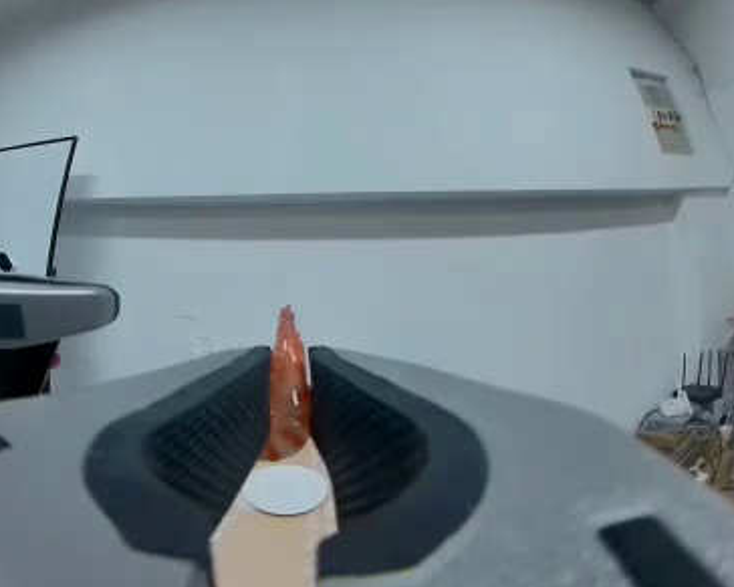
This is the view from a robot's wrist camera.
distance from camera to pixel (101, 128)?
about 36.8 inches

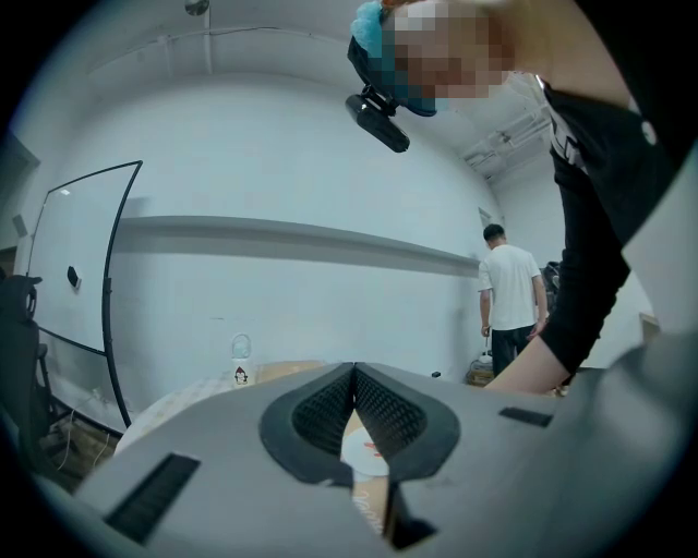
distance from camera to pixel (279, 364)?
about 30.5 inches

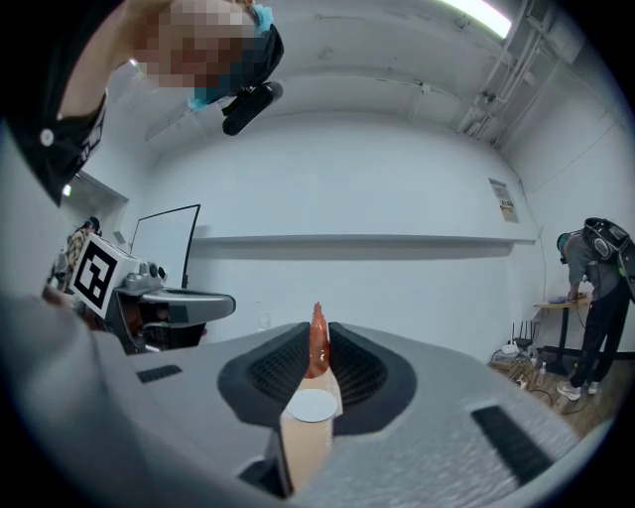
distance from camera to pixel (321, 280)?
about 43.0 inches

